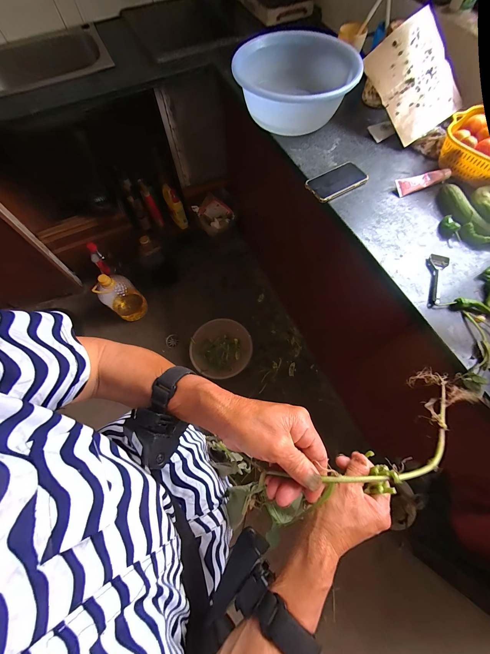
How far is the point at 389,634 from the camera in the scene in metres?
0.81

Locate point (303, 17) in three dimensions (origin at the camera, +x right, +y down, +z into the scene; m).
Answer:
(0.211, -1.124, 0.861)

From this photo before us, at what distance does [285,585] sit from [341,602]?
1.13 meters

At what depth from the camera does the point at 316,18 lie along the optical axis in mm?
918

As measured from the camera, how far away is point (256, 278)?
1.47m

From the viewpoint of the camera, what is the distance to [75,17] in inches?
39.44

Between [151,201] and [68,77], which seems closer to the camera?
[68,77]

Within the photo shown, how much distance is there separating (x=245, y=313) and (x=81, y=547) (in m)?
1.32

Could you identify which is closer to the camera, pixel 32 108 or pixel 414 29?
pixel 414 29

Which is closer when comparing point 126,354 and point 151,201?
point 126,354

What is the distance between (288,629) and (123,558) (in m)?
0.17

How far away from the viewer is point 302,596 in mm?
225

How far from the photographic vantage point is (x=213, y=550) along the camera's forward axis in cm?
31.1

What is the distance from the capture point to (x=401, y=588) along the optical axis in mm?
865

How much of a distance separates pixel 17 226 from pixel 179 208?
722 millimetres

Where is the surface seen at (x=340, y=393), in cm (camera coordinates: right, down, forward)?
(47.9, 33.3, 118.3)

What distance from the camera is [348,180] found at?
1.903 ft

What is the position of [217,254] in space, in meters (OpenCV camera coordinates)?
(-0.176, -0.459, 1.493)

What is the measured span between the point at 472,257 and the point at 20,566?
30.75 inches

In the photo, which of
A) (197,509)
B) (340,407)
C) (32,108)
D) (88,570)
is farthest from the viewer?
(340,407)

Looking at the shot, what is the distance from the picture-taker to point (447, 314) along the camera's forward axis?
47.1 cm

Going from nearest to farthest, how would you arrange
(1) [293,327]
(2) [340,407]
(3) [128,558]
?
(3) [128,558] → (2) [340,407] → (1) [293,327]

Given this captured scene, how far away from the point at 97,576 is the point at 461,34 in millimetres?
1242
